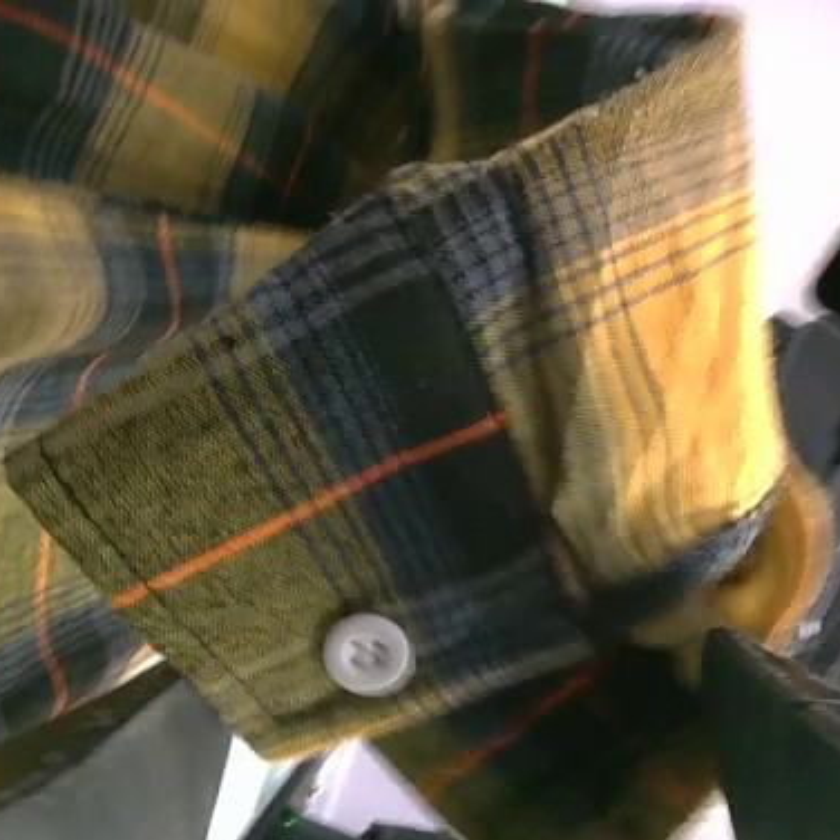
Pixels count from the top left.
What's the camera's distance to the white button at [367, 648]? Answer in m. Roughly 0.121 m.
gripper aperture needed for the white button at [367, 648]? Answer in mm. I'd put it at 12 mm.
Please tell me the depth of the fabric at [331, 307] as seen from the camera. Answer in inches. Somewhere near 4.1 in.
